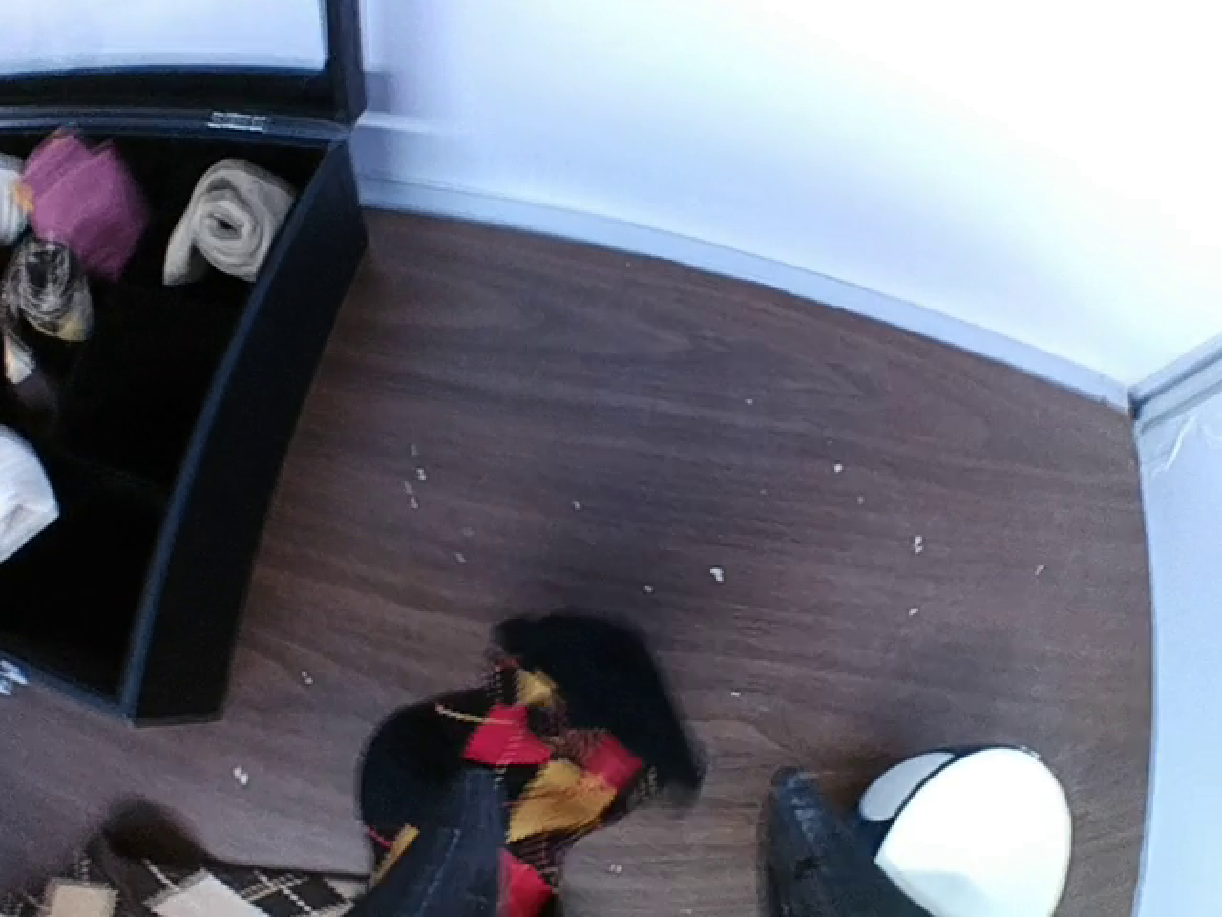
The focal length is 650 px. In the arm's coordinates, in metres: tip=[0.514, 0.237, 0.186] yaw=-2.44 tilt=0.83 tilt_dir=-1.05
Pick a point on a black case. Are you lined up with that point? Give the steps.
Black case: at (167, 430)
Going straight down, the gripper lands at: (553, 749)
Error right in the picture ≈ -0.166 m
Error up in the picture ≈ 0.112 m
Picture right, in the arm's axes = (cos(yaw), sin(yaw)) = (cos(-2.44), sin(-2.44)) = (-0.764, -0.645)
Picture up, in the arm's axes = (-sin(yaw), cos(yaw)) = (0.645, -0.764)
Move = error right * picture right + error up * picture up = -0.166 * (-0.764, -0.645) + 0.112 * (0.645, -0.764) = (0.199, 0.022) m
New position = tip + move = (0.514, 0.237) + (0.199, 0.022) = (0.713, 0.259) m
Length of the move = sqrt(0.199^2 + 0.022^2) = 0.200 m
Lined up (within 0.02 m)? 0.200 >= 0.02, so no
